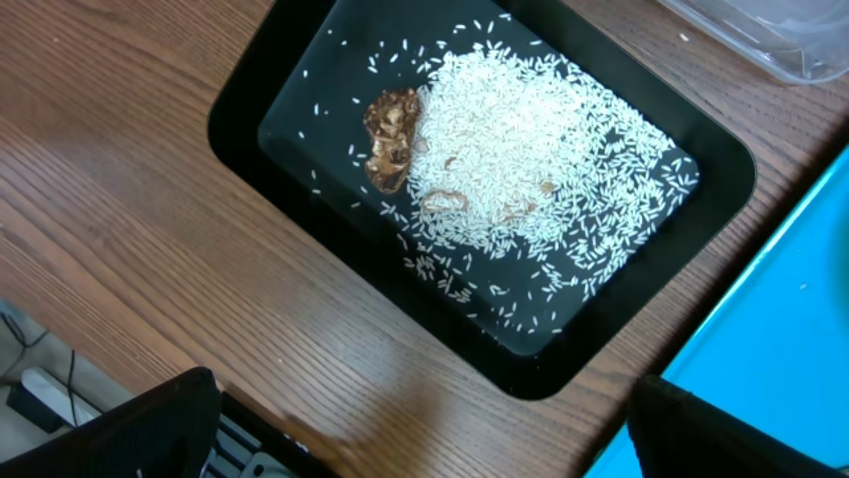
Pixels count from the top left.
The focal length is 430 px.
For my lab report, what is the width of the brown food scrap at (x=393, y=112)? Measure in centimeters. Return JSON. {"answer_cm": 2.5}
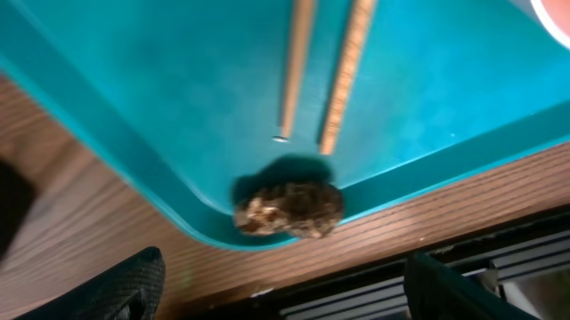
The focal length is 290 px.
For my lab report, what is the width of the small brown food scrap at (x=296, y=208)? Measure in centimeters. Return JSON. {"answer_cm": 2.6}
